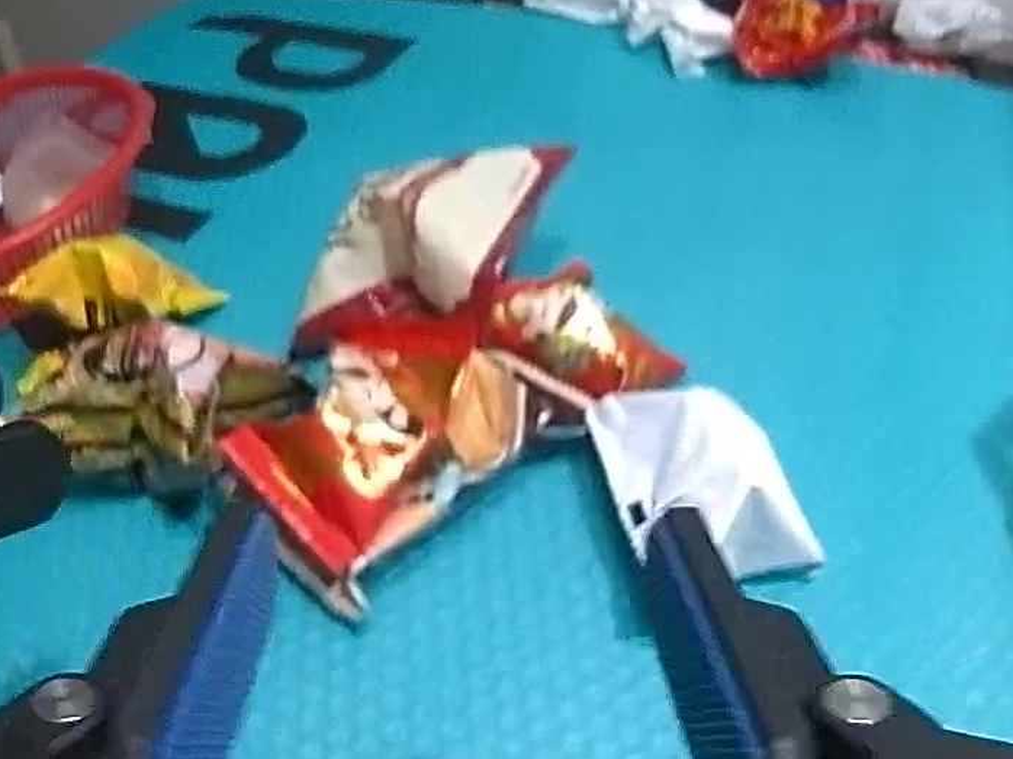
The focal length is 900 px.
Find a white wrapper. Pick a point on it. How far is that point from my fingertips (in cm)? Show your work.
Where the fingertips would meet: pixel (469, 539), depth ≈ 12.9 cm
White wrapper: pixel (719, 478), depth ≈ 23.3 cm
Ahead = object depth − fingertip depth = 23.3 − 12.9 = 10.4 cm
Right of the fingertips ≈ 6.9 cm
Down from the fingertips ≈ 1.4 cm
Total distance = √(ahead² + right² + down²) = √(10.4² + 6.9² + 1.4²) = 12.6 cm
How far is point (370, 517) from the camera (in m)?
0.24
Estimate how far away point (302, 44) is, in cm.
55.1
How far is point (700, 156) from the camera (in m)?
0.41
